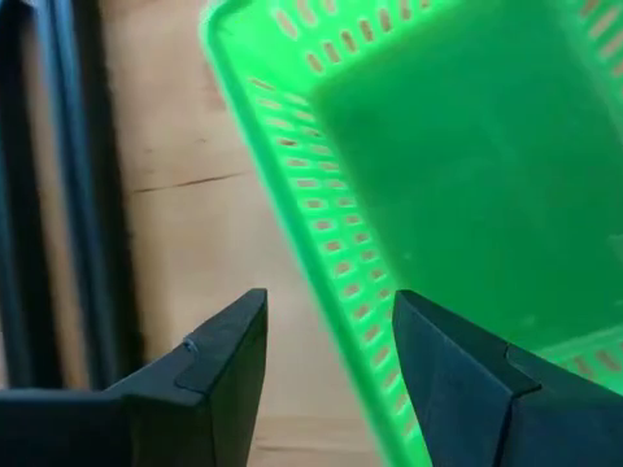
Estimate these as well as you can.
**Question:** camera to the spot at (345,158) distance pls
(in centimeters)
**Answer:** around 16.6 cm

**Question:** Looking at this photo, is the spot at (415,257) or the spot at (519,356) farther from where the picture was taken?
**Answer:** the spot at (415,257)

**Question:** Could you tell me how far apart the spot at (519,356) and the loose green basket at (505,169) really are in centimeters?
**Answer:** around 9.4 cm

